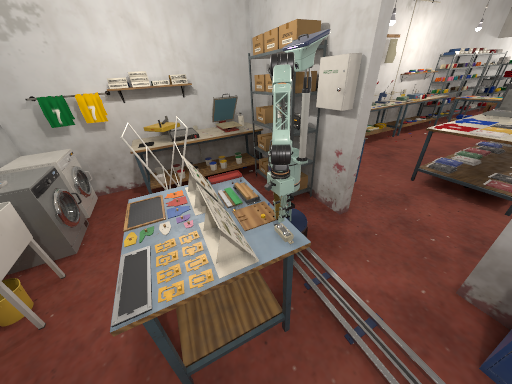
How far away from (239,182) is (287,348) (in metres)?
1.213

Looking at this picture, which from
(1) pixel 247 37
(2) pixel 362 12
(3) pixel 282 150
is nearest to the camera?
(3) pixel 282 150

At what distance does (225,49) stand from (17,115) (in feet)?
9.692

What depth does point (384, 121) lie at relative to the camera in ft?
18.714

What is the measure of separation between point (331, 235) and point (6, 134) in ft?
13.934

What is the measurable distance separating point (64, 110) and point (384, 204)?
4.379 m

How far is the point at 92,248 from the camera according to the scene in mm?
2252

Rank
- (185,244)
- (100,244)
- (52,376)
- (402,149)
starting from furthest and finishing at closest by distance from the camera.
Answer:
(402,149)
(100,244)
(52,376)
(185,244)

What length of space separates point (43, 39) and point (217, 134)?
7.397ft

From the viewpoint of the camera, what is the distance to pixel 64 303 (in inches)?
66.71

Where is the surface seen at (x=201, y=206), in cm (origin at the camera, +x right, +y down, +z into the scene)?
(-36.7, 9.8, 132.8)

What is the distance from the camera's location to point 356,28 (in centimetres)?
171.9

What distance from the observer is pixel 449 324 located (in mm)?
1393

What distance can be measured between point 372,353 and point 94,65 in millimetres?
4182

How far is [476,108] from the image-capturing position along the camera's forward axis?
705.4 centimetres

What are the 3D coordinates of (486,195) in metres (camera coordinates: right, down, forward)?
(3.156, 0.048, 2.702)

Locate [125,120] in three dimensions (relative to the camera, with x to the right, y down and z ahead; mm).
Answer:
(-2001, -1097, 3026)

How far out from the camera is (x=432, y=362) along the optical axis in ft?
4.006

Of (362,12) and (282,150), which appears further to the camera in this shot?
(362,12)

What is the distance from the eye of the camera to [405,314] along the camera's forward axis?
1.466m

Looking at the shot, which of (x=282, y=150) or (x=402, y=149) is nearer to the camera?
(x=282, y=150)

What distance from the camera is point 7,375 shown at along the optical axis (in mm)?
1286

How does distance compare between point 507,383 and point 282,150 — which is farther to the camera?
point 507,383
